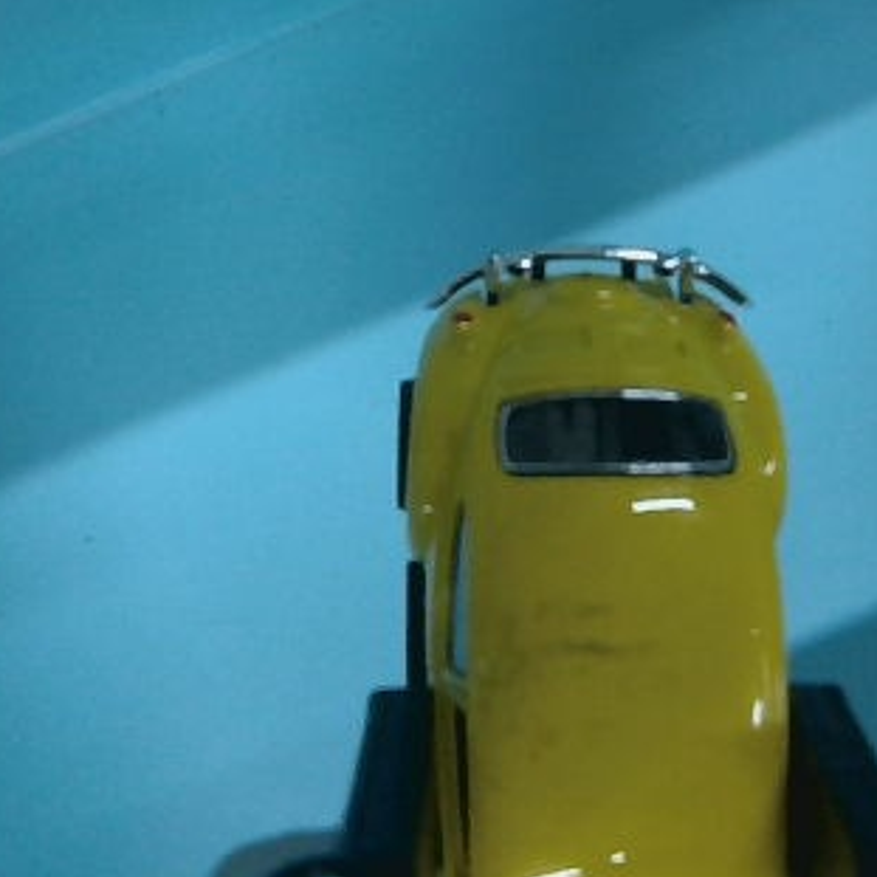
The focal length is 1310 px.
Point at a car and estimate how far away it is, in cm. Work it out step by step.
Pixel: (593, 432)
Edges: (424, 613), (779, 605)
Apparent size = √((779 - 424)² + (613 - 605)²) = 355 px
True size ≈ 3.9 cm
Depth = focal length × true size / apparent size = 1310 × 3.9 / 355 = 14.4 cm
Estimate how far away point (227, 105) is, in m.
0.265
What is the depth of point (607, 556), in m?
0.138
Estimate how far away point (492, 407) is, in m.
0.147
